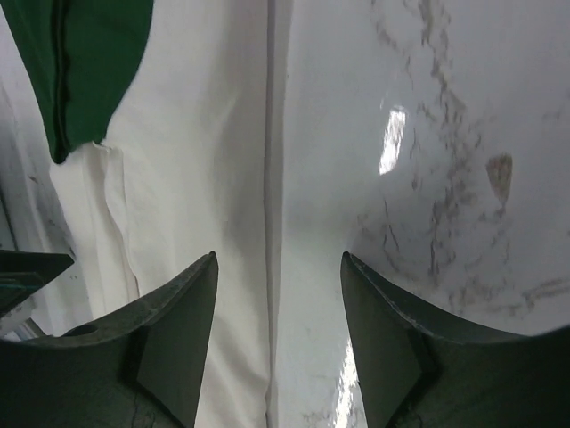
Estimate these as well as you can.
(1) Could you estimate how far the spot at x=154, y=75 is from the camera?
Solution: 0.184m
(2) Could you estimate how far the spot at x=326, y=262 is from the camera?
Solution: 0.161m
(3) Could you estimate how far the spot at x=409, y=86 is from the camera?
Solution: 0.117m
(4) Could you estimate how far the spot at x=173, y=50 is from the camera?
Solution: 0.171m
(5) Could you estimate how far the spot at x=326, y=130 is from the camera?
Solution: 0.141m
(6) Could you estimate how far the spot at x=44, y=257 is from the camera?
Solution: 0.349m
